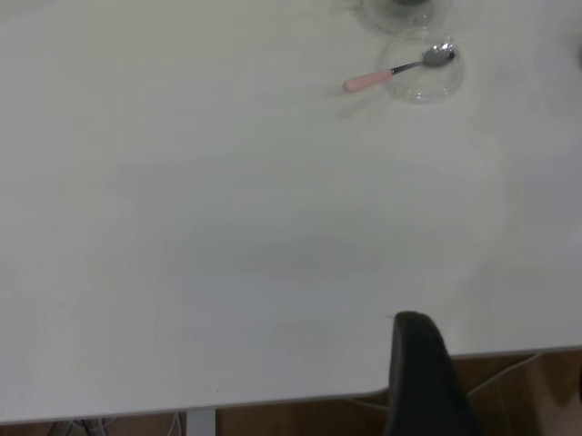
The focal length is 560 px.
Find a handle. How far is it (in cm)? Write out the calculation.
Location: (352, 85)
Endpoints: (343, 88), (391, 72)
Apparent size = √((391 − 343)² + (88 − 72)²) = 51 px
Actual size ≈ 5.3 cm
Distance = focal length × actual size / apparent size = 560 × 5.3 / 51 = 58.2 cm
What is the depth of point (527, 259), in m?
0.487
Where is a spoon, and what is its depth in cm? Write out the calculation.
Location: (441, 54)
Endpoints: (344, 83), (454, 50)
Apparent size = √((454 − 344)² + (83 − 50)²) = 115 px
Actual size ≈ 12.3 cm
Distance = focal length × actual size / apparent size = 560 × 12.3 / 115 = 59.9 cm
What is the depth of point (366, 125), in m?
0.552
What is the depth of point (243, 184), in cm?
52.3
